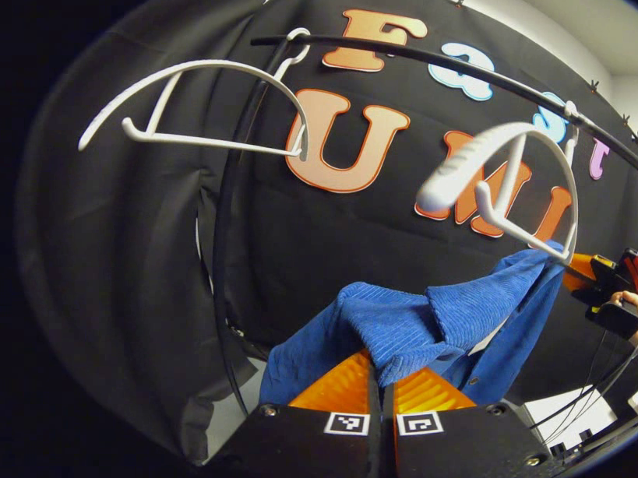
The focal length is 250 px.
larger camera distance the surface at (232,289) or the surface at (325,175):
The surface at (232,289)
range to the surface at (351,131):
584 mm
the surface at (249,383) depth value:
826 mm
